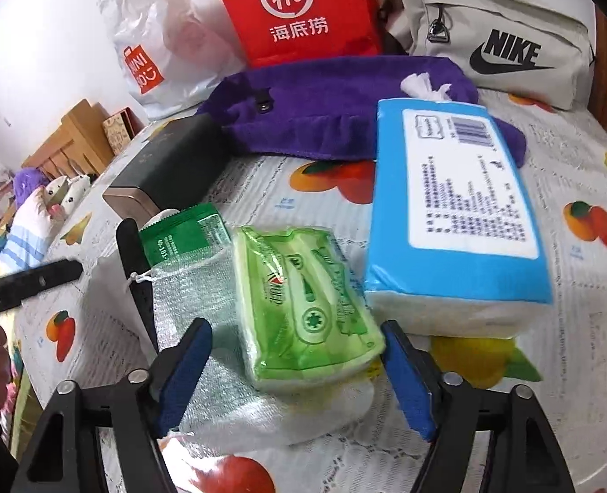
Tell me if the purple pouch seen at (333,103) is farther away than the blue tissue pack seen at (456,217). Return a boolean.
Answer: true
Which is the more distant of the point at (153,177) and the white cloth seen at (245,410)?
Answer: the point at (153,177)
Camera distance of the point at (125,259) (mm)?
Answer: 151 mm
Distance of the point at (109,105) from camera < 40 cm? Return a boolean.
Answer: false
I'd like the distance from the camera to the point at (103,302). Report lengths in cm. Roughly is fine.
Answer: 15 cm
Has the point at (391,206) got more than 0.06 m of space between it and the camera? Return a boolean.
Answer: true
